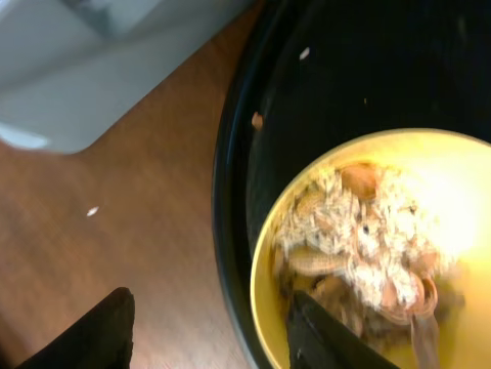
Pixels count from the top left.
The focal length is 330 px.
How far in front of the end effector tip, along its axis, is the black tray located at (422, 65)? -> 10.3 centimeters.
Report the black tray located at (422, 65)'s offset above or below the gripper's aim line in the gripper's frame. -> It's 5.7 centimeters up.
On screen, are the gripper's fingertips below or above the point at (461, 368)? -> In the image, the gripper's fingertips are above the point at (461, 368).
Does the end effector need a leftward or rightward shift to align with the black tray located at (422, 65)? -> That's right.
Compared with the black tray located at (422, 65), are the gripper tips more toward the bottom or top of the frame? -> The gripper tips are nearer the bottom of the frame than the black tray located at (422, 65).
